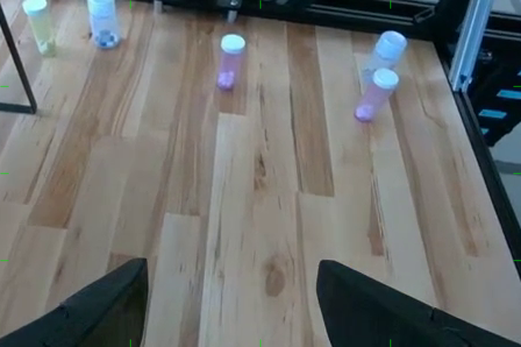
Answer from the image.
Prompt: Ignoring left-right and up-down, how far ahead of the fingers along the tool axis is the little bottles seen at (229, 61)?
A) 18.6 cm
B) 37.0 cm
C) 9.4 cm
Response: B) 37.0 cm

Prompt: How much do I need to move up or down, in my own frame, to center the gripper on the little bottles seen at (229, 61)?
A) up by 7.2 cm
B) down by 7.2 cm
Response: A) up by 7.2 cm

